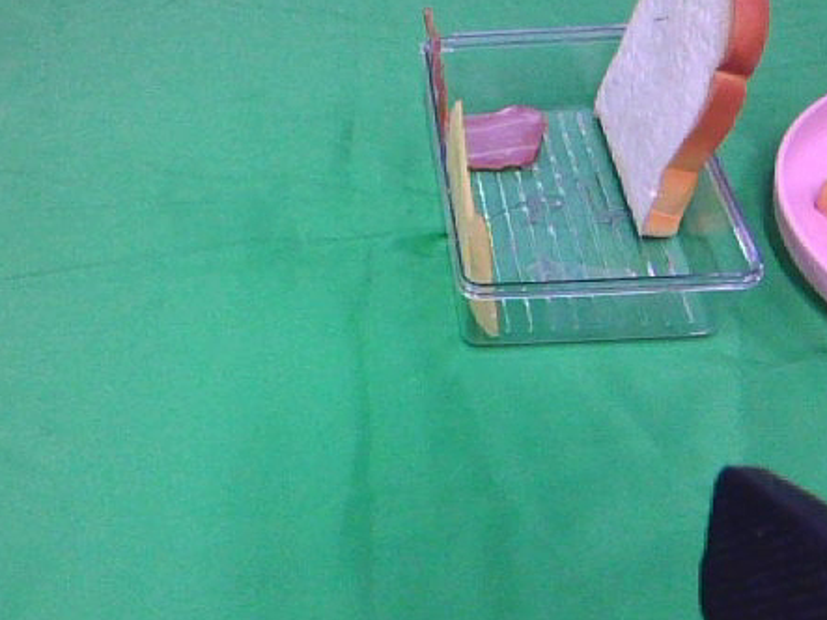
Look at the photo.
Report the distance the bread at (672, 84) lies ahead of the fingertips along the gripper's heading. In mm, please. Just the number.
349
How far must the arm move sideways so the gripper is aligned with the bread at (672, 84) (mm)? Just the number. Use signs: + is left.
-167
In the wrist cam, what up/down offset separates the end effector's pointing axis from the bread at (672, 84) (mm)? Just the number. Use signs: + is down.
-9
